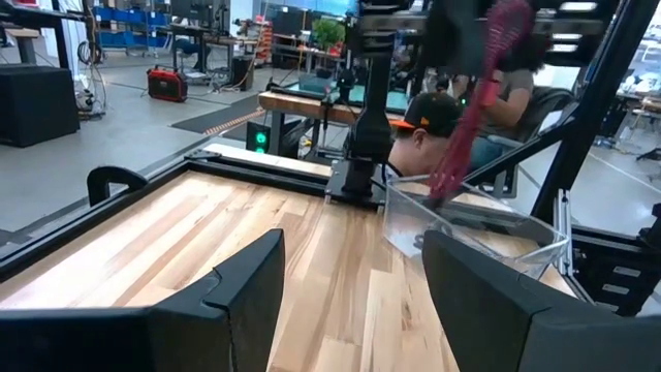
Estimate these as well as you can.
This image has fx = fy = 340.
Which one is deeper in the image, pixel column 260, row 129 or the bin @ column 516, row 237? Pixel column 260, row 129
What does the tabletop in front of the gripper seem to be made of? Wood
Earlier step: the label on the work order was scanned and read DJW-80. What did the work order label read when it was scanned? DJW-80
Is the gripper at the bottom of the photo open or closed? Open
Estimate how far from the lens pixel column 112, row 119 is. 3.68 meters
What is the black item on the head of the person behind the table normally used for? Shading or covering the head
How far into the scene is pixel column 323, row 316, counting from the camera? 0.40 meters
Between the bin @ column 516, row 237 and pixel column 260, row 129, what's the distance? 2.04 meters
